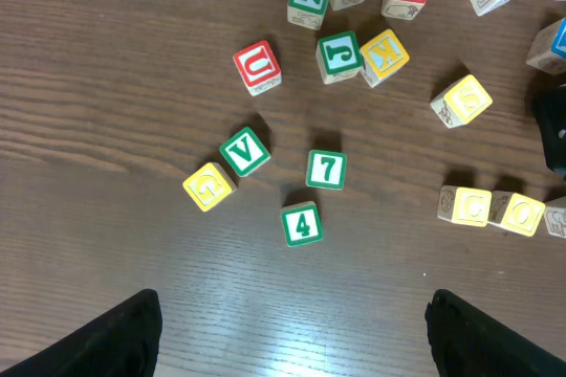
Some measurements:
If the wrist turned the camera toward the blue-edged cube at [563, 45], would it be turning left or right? Right.
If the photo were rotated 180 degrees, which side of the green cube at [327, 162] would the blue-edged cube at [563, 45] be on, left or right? Left.
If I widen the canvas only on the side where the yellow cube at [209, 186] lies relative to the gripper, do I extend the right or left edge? Left.
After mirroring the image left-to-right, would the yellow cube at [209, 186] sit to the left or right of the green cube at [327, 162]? Right.
